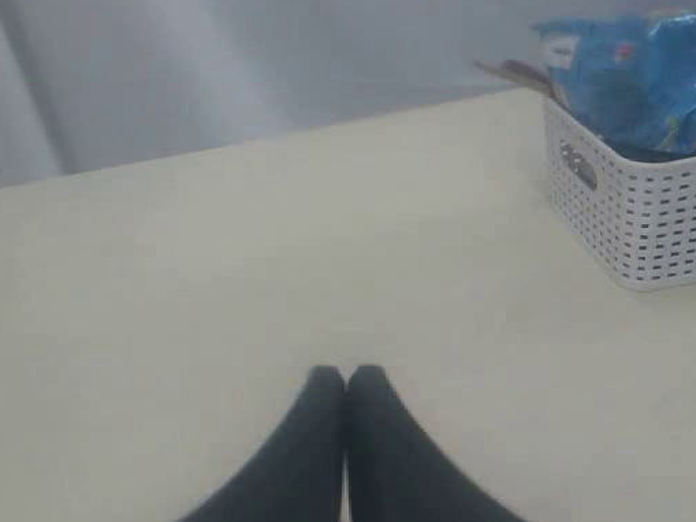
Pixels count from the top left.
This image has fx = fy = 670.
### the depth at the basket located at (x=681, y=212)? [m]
It's about 0.384m away.

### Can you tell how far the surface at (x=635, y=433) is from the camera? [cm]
Around 33.5cm.

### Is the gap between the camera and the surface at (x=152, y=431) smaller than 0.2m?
no

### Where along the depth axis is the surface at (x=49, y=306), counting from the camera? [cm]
Close to 50.6cm.

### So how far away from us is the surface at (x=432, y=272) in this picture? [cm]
Its depth is about 47.3cm.

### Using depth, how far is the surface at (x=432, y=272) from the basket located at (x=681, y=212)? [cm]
Estimated: 16.1cm.

